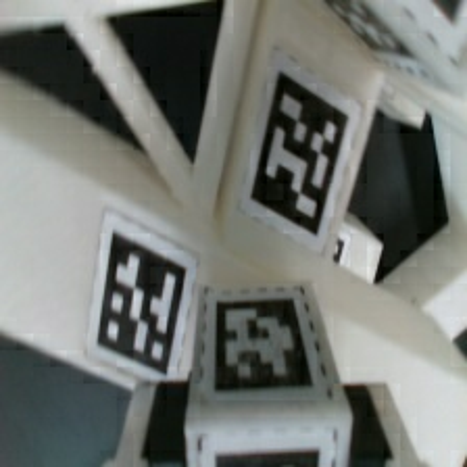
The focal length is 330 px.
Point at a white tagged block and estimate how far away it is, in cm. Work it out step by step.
Pixel: (144, 282)
Opposite edges: (95, 291), (188, 304)
Size in the image = √((188 - 95)² + (304 - 291)²) = 94 px
Real size ≈ 2.6 cm
Distance from the camera = focal length · real size / size in the image = 330 · 2.6 / 94 = 9.1 cm
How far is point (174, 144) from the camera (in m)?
0.102
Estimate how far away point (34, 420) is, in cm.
20.7
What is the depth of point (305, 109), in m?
0.088
